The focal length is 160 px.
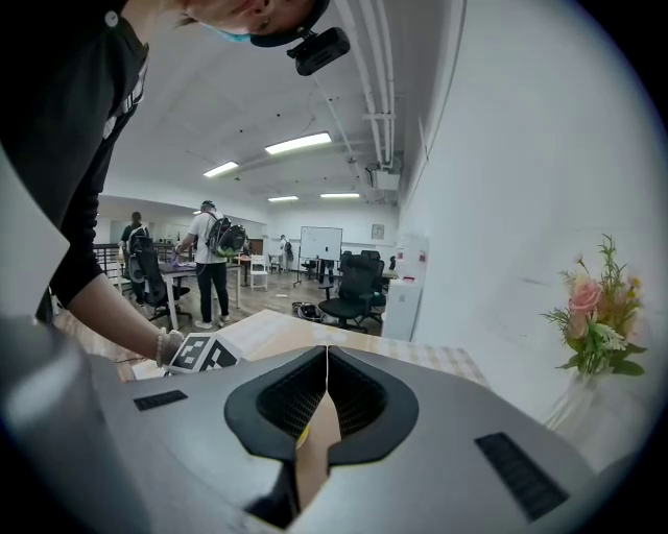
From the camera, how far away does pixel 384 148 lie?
2455mm

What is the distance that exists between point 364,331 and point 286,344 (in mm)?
1764

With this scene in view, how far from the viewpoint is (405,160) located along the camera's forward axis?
2715 mm

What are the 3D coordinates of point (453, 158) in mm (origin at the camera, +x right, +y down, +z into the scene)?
(726, -659, 696)

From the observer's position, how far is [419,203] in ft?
6.01

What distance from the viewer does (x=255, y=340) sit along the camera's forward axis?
1.588 feet

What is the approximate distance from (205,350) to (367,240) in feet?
16.97

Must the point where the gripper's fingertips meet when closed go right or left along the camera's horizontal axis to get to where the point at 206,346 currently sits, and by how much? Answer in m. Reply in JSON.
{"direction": "left", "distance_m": 0.151}

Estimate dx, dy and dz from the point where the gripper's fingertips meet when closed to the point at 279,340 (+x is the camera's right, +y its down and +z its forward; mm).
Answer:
(-179, 202, 400)

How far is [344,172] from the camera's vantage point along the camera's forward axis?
3.90 m

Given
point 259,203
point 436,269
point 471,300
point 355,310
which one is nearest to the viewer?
point 471,300

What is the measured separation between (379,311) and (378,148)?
2.67m

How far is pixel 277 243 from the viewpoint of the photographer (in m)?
4.91

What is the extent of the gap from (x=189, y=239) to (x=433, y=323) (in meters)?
2.48

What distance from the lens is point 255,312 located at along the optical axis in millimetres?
2392

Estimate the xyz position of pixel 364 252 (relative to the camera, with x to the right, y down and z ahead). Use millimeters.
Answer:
(562, -255, 2710)

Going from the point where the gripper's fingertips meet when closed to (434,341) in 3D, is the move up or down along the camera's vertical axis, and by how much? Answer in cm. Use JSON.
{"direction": "down", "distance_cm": 39.2}

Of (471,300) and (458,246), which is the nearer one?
(471,300)

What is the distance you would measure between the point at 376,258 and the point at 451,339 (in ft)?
6.72

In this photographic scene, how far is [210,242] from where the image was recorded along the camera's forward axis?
4.997ft

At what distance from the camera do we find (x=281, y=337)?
52.9 centimetres

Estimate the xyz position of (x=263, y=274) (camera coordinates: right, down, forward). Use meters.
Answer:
(-1.712, 0.181, 3.736)

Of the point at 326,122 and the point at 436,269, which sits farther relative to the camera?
the point at 326,122

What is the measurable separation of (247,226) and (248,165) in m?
1.97

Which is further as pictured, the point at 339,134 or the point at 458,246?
the point at 339,134

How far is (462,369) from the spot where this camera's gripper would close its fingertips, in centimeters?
54.9

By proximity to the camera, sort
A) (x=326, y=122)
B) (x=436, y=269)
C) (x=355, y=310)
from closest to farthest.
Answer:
(x=436, y=269) < (x=355, y=310) < (x=326, y=122)
